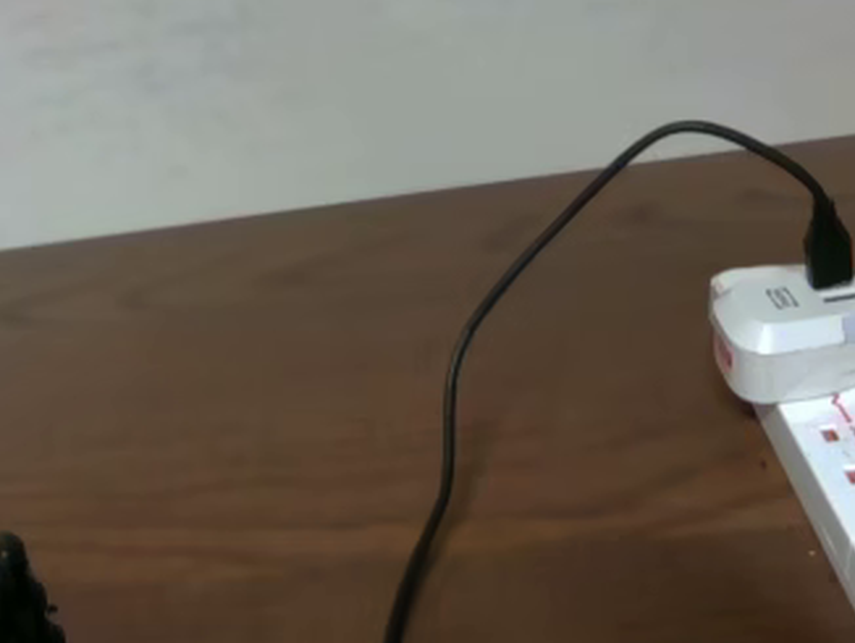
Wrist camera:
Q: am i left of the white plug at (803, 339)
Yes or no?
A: yes
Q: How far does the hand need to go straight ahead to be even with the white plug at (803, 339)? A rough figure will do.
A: 21cm
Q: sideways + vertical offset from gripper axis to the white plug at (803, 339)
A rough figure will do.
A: 13cm to the right, then 8cm down
